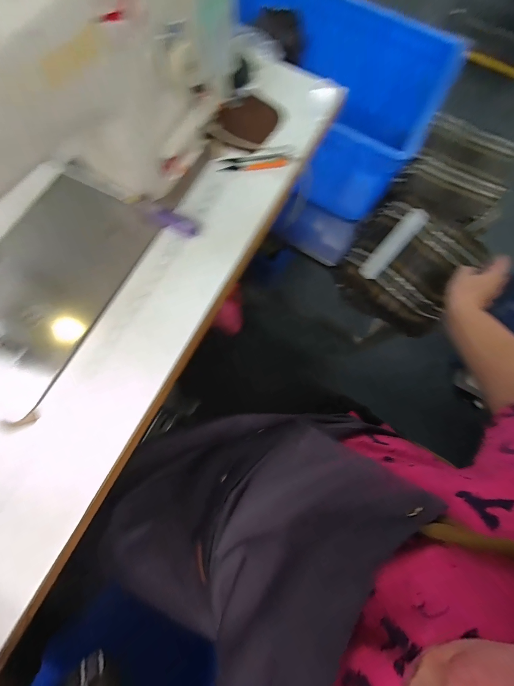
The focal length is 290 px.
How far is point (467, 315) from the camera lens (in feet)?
1.541

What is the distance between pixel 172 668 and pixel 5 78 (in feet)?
2.484

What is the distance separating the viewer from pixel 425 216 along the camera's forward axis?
602 mm

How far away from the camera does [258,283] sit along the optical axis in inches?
37.83

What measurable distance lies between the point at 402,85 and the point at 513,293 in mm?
744

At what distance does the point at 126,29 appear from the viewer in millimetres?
273

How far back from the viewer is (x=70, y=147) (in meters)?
0.426

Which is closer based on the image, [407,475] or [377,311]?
[407,475]

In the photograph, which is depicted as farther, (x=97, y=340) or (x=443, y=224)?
(x=443, y=224)

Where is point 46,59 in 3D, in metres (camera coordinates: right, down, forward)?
(-0.173, -0.233, 0.239)

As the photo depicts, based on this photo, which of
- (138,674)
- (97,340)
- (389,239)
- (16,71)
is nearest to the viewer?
(16,71)

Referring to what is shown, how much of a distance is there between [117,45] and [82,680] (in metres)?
0.822

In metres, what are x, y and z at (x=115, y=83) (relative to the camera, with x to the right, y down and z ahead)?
(-0.146, -0.267, 0.300)

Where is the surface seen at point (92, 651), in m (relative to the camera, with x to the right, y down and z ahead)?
(-0.264, 0.494, 0.466)

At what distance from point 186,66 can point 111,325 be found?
1.001ft

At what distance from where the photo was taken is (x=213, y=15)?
0.334m

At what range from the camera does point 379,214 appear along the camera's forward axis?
0.645 meters

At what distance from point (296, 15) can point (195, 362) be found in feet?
2.694

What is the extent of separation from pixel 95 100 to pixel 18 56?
84mm

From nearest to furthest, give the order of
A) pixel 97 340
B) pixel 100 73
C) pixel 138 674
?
pixel 100 73 < pixel 97 340 < pixel 138 674

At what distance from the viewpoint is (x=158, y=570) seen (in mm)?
454

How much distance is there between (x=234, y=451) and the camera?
486mm
